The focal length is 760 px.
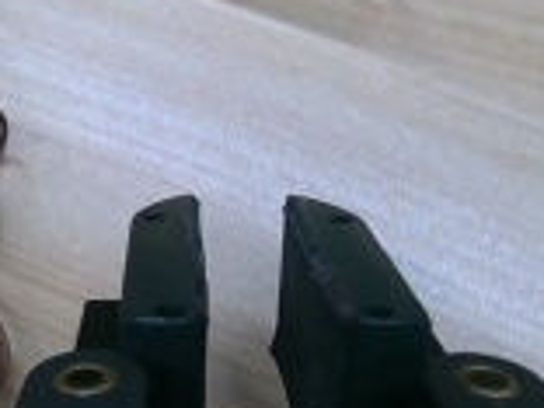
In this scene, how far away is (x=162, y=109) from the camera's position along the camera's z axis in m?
0.137

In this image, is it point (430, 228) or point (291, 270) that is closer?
point (291, 270)

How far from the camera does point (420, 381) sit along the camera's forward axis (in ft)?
0.246

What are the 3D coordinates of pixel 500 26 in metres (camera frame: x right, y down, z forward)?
(0.042, -0.033, 0.149)

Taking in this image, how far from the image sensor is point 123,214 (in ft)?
0.423

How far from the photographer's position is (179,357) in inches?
2.88

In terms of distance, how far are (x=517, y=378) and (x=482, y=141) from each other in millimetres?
72

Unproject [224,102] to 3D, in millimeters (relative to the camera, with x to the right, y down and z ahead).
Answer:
(-9, -18, 139)

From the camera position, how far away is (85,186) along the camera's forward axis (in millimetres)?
131

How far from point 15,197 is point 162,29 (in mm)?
43

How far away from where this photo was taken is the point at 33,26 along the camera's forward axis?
14.3cm

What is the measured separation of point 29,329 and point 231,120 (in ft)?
0.168

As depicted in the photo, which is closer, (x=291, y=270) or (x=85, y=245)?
(x=291, y=270)

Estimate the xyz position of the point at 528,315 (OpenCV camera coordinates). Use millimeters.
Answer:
(40, 18, 127)

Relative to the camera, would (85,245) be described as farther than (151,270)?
Yes

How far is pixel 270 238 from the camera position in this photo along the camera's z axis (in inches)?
5.08

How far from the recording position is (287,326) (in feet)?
0.320

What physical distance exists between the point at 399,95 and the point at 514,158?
0.074 feet

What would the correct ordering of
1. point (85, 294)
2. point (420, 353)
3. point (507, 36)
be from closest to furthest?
point (420, 353)
point (85, 294)
point (507, 36)

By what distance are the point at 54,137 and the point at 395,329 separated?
8.2 cm

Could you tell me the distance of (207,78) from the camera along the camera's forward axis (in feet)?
0.461

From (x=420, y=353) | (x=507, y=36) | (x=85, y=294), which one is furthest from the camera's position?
(x=507, y=36)
